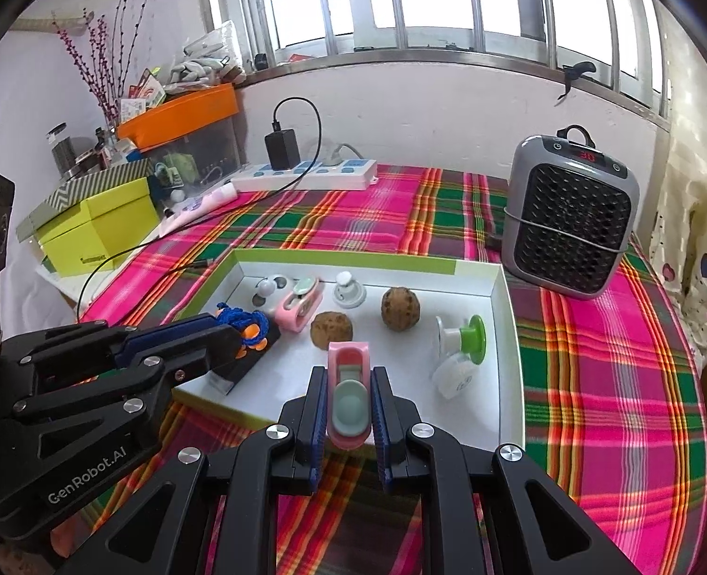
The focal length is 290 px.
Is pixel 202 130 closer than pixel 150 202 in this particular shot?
No

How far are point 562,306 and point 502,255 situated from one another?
0.074 m

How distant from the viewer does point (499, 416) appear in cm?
15.2

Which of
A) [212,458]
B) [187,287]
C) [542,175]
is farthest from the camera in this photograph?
[187,287]

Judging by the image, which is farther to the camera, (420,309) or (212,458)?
(420,309)

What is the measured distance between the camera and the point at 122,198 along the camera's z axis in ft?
1.139

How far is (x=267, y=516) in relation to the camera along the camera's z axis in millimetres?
47

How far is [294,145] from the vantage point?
442 mm

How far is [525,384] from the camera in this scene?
166mm

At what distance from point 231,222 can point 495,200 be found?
37.5cm

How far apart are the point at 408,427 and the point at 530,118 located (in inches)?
21.54

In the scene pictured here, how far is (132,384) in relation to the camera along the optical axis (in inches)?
2.92

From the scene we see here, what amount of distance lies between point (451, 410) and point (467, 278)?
10.6 cm

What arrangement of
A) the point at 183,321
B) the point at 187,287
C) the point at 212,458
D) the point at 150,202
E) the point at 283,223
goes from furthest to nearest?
1. the point at 150,202
2. the point at 283,223
3. the point at 187,287
4. the point at 183,321
5. the point at 212,458

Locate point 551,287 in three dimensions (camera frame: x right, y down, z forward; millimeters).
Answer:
(180, -2, 219)

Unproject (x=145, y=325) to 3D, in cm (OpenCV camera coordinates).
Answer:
(-22.0, 3.8, 24.8)

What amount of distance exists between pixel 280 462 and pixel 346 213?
32.3 cm

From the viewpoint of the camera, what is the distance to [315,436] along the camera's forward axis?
0.075 m

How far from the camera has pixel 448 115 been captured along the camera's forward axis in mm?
440

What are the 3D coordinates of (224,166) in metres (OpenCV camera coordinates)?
(-0.286, -0.275, 0.566)

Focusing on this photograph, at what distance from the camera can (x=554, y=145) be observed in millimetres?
158
